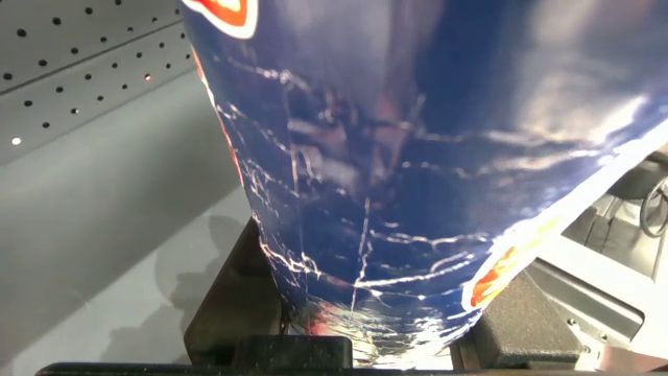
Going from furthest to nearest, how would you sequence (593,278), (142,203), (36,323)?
(593,278), (142,203), (36,323)

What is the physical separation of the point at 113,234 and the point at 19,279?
0.059 meters

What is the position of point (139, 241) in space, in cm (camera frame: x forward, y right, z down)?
(25.4, -14.5, 3.7)

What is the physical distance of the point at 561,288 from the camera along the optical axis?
1.337 ft

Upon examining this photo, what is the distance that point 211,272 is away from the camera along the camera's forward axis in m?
0.251

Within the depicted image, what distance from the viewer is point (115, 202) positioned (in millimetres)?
267

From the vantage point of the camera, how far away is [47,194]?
0.261m

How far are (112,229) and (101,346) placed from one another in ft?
0.273

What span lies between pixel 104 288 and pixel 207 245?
0.071 meters

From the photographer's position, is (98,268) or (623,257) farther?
(623,257)

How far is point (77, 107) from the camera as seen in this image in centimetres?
29.6

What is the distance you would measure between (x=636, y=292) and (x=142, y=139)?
568mm

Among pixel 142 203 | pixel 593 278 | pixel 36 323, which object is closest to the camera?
pixel 36 323

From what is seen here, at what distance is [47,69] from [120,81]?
0.056 metres

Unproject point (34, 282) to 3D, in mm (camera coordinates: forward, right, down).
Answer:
(226, -200, 60)

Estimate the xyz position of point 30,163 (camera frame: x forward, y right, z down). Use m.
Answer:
(0.274, -0.246, -0.024)

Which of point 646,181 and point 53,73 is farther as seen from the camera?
point 646,181

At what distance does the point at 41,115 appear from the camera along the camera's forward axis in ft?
0.908

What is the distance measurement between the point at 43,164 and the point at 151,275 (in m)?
0.139

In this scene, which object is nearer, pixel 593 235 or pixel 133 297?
pixel 133 297

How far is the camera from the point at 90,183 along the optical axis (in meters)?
0.273

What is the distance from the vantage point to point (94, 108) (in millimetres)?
307

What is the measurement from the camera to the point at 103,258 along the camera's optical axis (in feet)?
0.795
